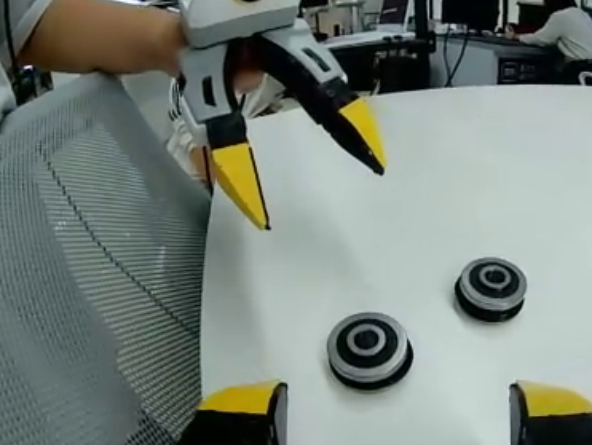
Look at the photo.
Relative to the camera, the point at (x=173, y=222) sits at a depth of 30.3 centimeters.
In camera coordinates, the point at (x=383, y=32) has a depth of 73.6 centimeters.
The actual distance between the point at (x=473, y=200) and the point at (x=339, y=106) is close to 16.0 centimeters.
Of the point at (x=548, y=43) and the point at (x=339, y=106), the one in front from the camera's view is the point at (x=339, y=106).
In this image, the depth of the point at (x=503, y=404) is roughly 12.4 centimeters.
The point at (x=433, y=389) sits 14.4 centimeters from the camera.
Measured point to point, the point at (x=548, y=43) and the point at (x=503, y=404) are 220.1 centimeters apart.
